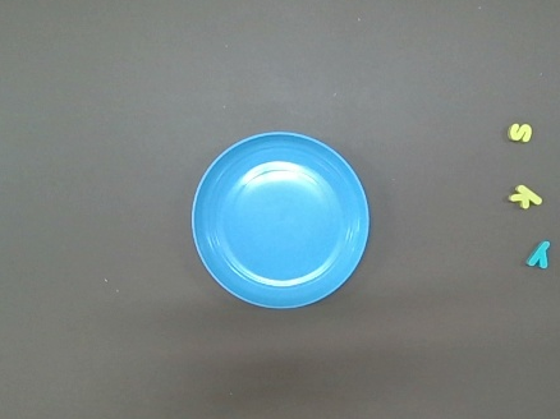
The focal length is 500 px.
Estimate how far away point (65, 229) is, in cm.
57.5
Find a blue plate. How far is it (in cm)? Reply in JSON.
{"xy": [280, 224], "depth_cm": 57.2}
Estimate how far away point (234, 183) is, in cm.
56.2
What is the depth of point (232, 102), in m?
0.558
